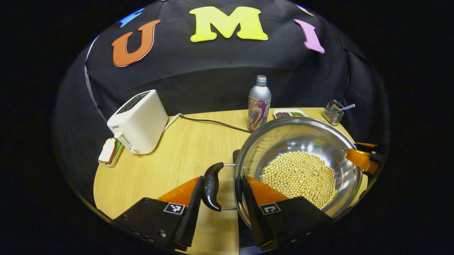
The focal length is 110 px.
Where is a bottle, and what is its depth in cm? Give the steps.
Pixel: (259, 102)
Opposite edges: (248, 102), (270, 104)
Apparent size = √((270 − 248)² + (104 − 102)²) = 22 px
Actual size ≈ 5.6 cm
Distance = focal length × actual size ÷ apparent size = 110 × 5.6 ÷ 22 = 28.0 cm
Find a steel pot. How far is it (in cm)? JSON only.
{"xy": [298, 156], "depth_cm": 19.5}
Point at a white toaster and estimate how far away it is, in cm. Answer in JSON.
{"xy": [140, 120], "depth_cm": 24.4}
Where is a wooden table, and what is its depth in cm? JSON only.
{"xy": [177, 156], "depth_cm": 28.8}
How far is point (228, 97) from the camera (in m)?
0.533
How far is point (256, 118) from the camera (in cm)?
30.3
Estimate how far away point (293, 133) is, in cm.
19.7
